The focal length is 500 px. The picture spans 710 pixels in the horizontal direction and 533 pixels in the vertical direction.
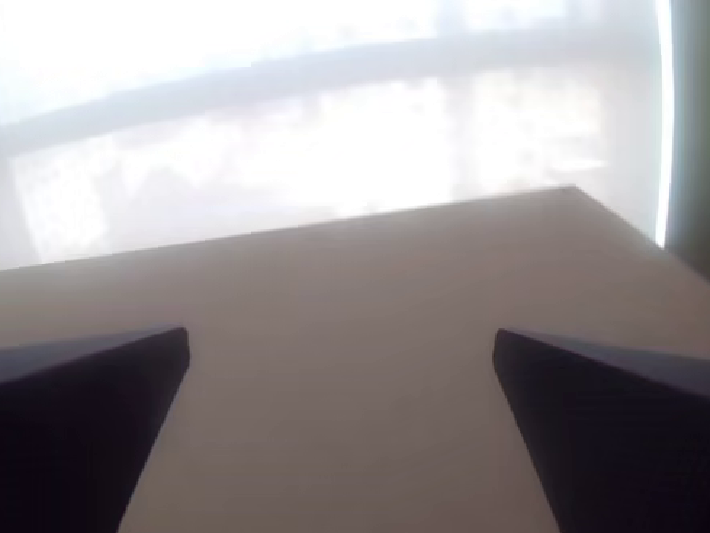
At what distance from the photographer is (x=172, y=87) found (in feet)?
2.29

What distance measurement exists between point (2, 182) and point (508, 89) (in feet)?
2.96

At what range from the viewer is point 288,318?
0.39 m

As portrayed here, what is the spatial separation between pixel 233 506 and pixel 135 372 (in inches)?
7.17

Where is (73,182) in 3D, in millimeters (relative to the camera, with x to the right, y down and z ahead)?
(-488, -136, 758)

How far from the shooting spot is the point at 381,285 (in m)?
0.42

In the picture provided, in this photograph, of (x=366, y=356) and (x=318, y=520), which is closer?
(x=318, y=520)

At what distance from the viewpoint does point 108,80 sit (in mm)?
685

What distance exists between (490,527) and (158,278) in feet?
1.35

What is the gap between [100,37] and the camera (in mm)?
653

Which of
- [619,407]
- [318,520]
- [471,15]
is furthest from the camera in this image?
[471,15]

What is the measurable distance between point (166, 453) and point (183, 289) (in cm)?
22.1

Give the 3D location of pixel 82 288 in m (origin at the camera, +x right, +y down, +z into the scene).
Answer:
(-0.300, 0.030, 0.493)

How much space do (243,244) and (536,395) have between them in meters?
0.48

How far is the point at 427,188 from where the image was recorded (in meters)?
0.78

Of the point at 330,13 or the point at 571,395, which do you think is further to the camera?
the point at 330,13

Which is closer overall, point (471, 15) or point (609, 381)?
point (609, 381)

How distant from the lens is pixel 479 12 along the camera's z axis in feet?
2.15

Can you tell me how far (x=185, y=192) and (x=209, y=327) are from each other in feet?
1.46

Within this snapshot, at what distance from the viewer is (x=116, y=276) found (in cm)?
51.4

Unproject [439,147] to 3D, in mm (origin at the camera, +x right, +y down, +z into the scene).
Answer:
(131, -183, 750)

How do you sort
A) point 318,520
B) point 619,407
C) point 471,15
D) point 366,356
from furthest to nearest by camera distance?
point 471,15 → point 366,356 → point 318,520 → point 619,407

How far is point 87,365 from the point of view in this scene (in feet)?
0.23
